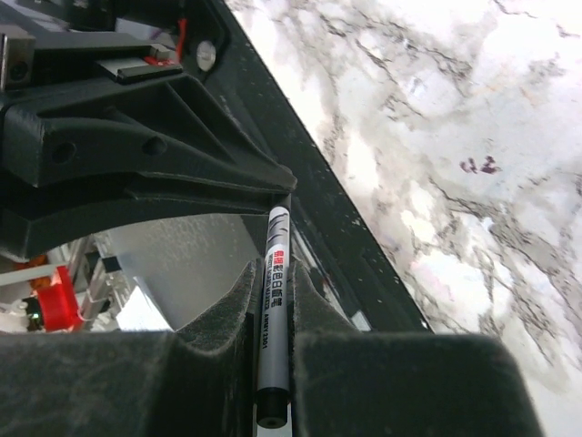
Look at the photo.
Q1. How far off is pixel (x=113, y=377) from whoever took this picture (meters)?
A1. It's about 0.032 meters away.

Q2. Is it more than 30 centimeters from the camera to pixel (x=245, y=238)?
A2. yep

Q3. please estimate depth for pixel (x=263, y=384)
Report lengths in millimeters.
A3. It's about 93 millimeters away.

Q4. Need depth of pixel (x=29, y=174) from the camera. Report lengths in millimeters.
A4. It's 104 millimeters away.

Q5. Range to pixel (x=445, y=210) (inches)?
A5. I'd estimate 9.0 inches.

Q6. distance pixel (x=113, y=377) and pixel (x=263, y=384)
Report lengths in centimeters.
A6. I get 6.8 centimeters.

